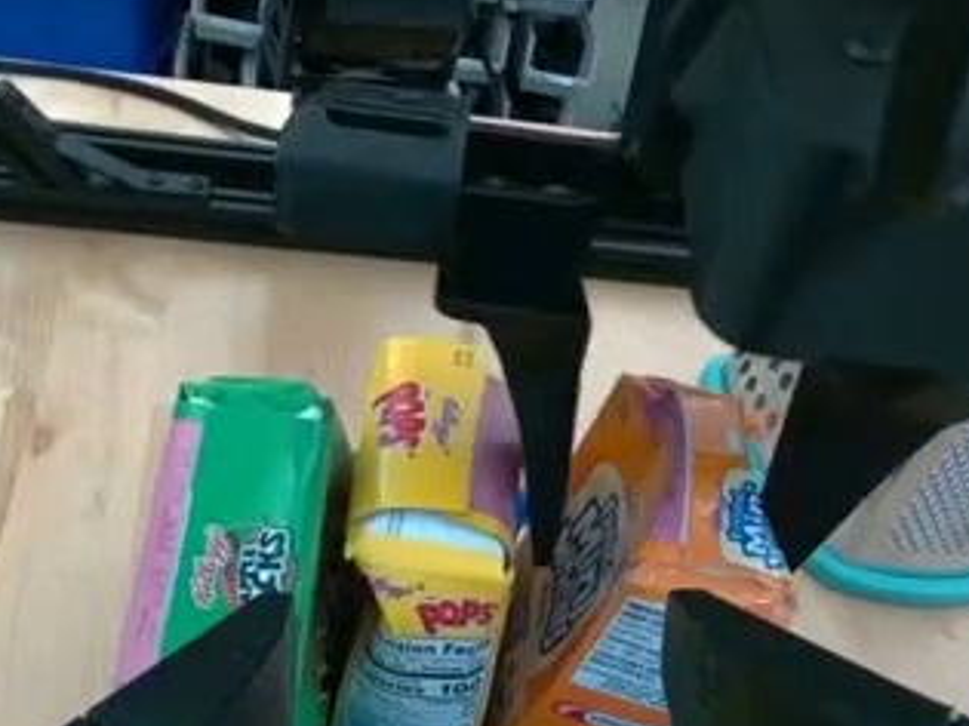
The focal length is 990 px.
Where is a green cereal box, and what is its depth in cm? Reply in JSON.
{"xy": [241, 533], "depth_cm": 19.7}
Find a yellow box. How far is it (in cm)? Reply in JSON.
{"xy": [432, 502], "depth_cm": 21.7}
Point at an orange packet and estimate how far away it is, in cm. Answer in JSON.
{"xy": [665, 530], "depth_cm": 21.3}
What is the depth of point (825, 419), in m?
0.205
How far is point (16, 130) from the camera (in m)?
0.463
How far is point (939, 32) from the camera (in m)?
0.110
